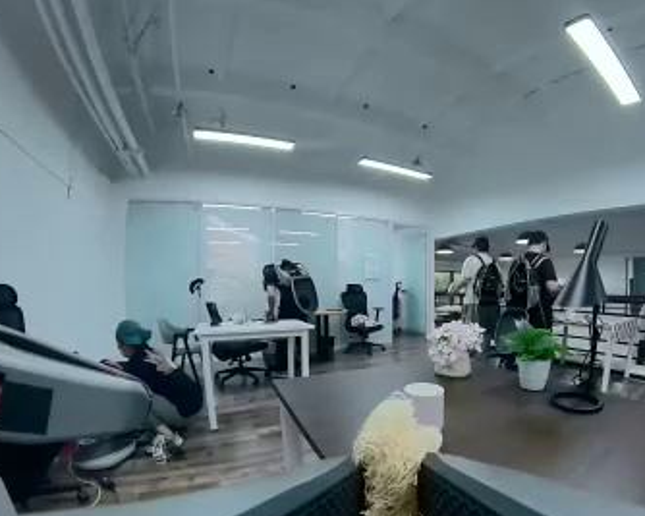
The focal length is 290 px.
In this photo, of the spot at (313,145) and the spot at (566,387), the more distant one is the spot at (313,145).
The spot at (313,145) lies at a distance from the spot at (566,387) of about sixteen feet.
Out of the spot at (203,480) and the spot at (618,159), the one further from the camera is the spot at (618,159).
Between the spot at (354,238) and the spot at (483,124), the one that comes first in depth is the spot at (483,124).
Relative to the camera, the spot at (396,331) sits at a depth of nineteen feet.
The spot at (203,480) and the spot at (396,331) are sixteen feet apart.
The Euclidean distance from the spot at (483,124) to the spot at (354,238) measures nine feet.
